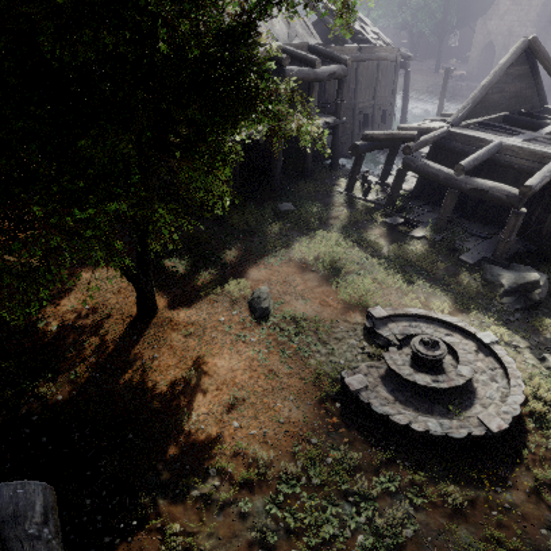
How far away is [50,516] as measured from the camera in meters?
2.88

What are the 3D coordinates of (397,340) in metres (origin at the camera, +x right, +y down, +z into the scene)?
(3.00, 1.60, 10.79)

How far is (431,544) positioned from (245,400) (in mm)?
4253

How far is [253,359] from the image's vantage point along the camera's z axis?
10.5 meters

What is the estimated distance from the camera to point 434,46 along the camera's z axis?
6128 cm

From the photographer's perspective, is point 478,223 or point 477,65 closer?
point 478,223

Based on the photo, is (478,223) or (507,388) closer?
(507,388)

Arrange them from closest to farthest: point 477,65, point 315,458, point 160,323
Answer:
point 315,458
point 160,323
point 477,65

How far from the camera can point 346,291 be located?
42.7ft

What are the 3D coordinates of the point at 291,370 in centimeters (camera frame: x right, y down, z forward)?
(36, 224, 1030)

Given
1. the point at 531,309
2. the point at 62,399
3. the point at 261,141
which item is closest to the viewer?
the point at 62,399

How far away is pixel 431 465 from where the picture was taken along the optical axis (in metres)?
8.45

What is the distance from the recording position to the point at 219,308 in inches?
475

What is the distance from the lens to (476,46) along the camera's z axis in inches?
1721

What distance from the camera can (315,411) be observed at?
30.8ft

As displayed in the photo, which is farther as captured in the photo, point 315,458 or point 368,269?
point 368,269

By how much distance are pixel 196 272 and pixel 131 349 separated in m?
3.65

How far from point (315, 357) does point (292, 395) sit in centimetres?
137

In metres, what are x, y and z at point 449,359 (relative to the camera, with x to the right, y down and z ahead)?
(4.01, 1.95, 10.18)

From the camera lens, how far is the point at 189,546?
278 inches

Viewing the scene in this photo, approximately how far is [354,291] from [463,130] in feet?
29.4

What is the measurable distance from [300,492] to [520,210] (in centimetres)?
1106

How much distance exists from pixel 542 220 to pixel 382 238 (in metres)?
5.41
